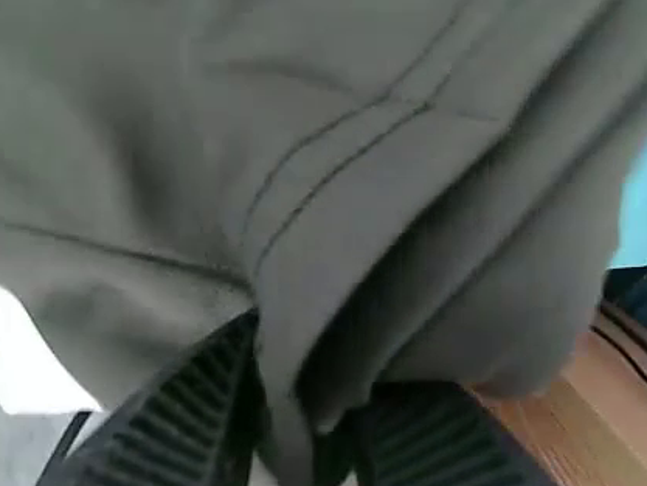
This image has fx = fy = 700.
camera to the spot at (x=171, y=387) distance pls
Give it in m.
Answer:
0.11 metres.
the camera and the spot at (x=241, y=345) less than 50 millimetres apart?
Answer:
No.
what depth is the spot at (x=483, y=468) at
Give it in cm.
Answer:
9 centimetres.
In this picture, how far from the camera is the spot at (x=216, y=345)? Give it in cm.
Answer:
12 centimetres.
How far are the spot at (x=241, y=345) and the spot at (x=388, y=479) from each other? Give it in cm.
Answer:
4 centimetres.
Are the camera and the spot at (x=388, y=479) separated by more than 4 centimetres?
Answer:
Yes.
